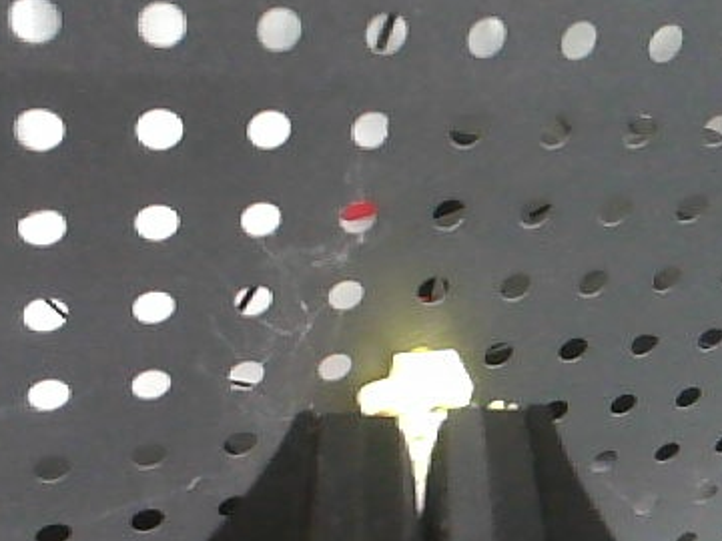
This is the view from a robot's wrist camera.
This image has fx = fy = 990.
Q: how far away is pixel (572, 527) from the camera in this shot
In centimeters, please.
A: 8.9 cm
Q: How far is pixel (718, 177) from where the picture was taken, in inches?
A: 7.1 in
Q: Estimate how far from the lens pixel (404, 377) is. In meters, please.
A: 0.182 m
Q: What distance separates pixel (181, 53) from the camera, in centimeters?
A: 14.2 cm
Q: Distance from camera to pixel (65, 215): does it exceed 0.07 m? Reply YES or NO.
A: YES
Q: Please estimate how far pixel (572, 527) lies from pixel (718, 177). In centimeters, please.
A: 11.1 cm
